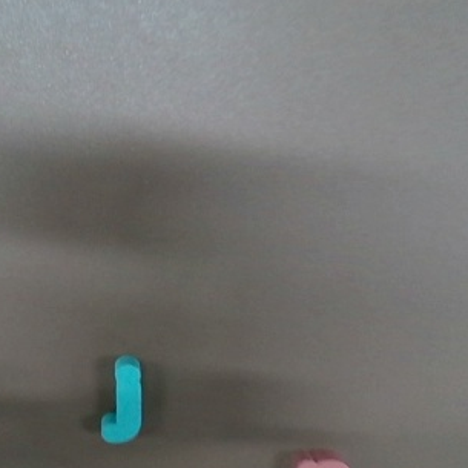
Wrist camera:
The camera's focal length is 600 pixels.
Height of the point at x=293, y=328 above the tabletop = 0.0 inches
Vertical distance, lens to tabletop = 8.2 inches
